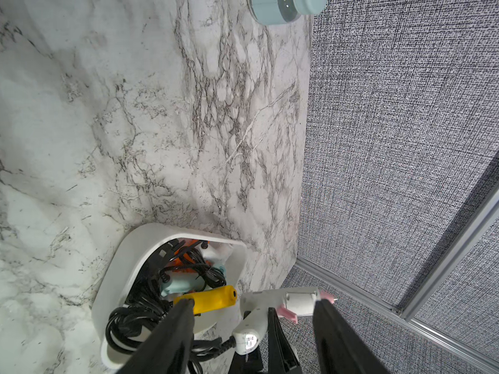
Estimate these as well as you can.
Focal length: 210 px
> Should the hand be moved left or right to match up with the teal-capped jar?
It's right for the teal-capped jar.
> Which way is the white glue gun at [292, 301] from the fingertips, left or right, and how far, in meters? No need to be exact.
Roughly 0.07 m to the right for the white glue gun at [292, 301].
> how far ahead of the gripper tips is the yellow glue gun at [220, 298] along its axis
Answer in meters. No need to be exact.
Roughly 0.14 m.
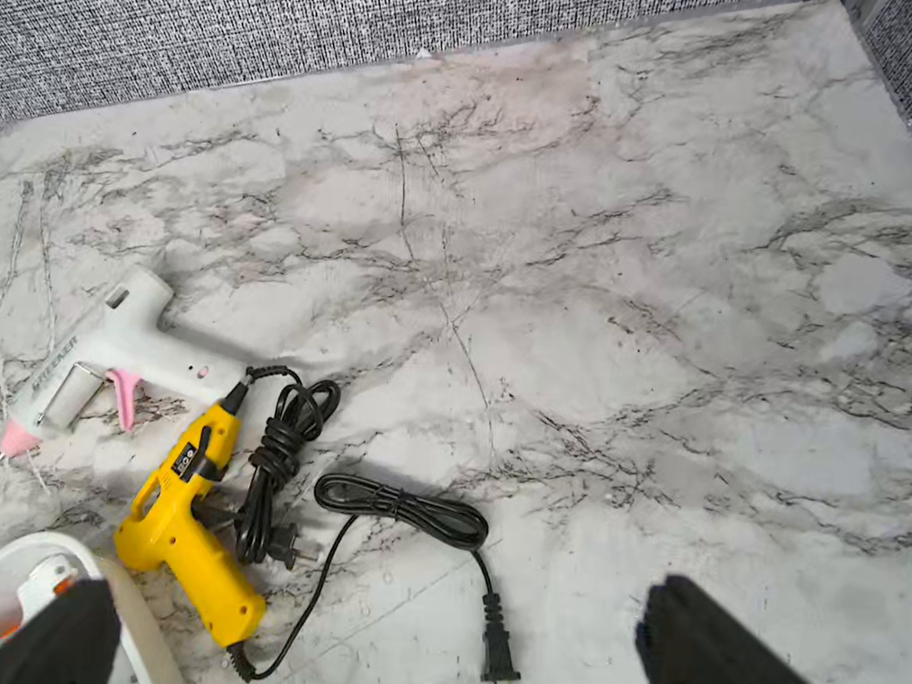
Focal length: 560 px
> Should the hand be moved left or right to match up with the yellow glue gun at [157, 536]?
It's left for the yellow glue gun at [157, 536].
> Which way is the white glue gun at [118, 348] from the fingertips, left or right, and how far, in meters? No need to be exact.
Roughly 0.20 m to the left for the white glue gun at [118, 348].
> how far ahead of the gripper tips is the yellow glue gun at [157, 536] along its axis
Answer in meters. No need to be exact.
Roughly 0.20 m.
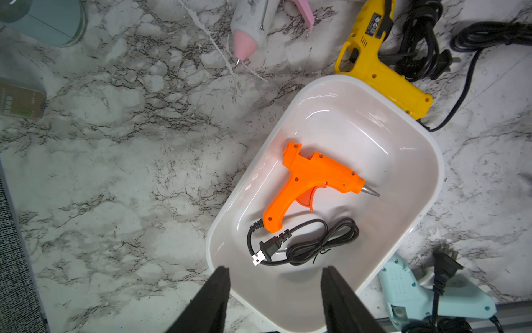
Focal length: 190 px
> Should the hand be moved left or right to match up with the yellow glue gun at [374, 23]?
It's right for the yellow glue gun at [374, 23].
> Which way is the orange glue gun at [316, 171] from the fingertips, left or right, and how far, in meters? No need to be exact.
Roughly 0.05 m to the right for the orange glue gun at [316, 171].
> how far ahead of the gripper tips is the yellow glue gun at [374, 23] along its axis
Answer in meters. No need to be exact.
Roughly 0.17 m.
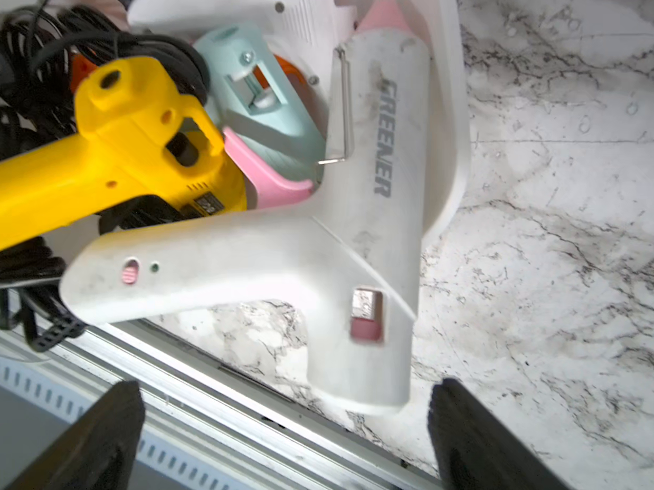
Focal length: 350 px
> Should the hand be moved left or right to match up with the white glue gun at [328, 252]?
It's right for the white glue gun at [328, 252].
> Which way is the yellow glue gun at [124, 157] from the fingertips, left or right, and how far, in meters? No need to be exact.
Roughly 0.06 m to the left for the yellow glue gun at [124, 157].
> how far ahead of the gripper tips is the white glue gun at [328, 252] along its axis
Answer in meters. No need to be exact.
Roughly 0.04 m.
